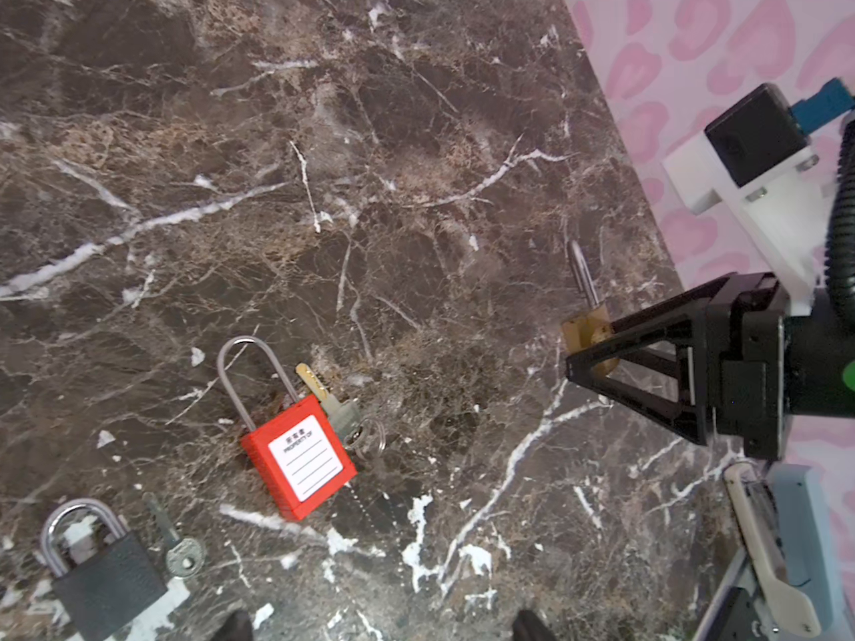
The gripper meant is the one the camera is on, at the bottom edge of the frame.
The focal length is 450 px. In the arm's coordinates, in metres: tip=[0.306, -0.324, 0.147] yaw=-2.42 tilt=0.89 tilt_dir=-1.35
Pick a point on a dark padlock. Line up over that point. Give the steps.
Dark padlock: pixel (111, 590)
Going straight down, the gripper lands at: (221, 574)
Offset right in the image ≈ -0.044 m
Offset up in the image ≈ -0.001 m
Image right, in the arm's axes = (cos(yaw), sin(yaw)) = (cos(-2.42), sin(-2.42)) = (-0.751, -0.661)
Image up, in the arm's axes = (-sin(yaw), cos(yaw)) = (0.661, -0.751)
Move = offset right · image right + offset up · image up = -0.044 · (-0.751, -0.661) + (-0.001) · (0.661, -0.751) = (0.032, 0.030) m
Goal = tip + move = (0.306, -0.324) + (0.032, 0.030) = (0.338, -0.294) m
Length of the move = √(0.032² + 0.030²) = 0.044 m
Already lined up (within 0.02 m)? 0.044 ≥ 0.02, so no
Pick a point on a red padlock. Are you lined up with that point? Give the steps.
Red padlock: pixel (296, 457)
Going straight down, the gripper lands at: (221, 574)
Offset right in the image ≈ 0.025 m
Offset up in the image ≈ 0.050 m
Image right, in the arm's axes = (cos(yaw), sin(yaw)) = (cos(-2.42), sin(-2.42)) = (-0.751, -0.661)
Image up, in the arm's axes = (-sin(yaw), cos(yaw)) = (0.661, -0.751)
Move = offset right · image right + offset up · image up = 0.025 · (-0.751, -0.661) + 0.050 · (0.661, -0.751) = (0.014, -0.054) m
Goal = tip + move = (0.306, -0.324) + (0.014, -0.054) = (0.320, -0.378) m
Length of the move = √(0.014² + (-0.054)²) = 0.056 m
Lined up (within 0.02 m)? 0.056 ≥ 0.02, so no
